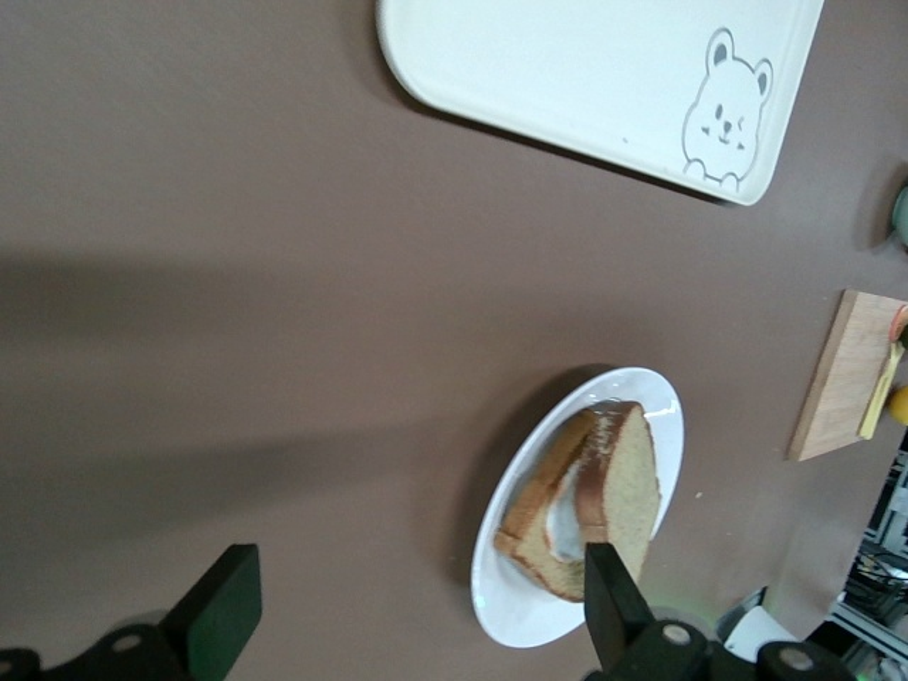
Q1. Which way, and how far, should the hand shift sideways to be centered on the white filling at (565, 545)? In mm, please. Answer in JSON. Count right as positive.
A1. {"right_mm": 84}

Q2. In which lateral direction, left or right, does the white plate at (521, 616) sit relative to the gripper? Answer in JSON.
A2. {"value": "right"}

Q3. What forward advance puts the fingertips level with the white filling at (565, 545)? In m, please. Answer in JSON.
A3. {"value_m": 0.207}

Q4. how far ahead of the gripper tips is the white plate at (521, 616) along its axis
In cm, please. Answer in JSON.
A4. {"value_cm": 22.2}

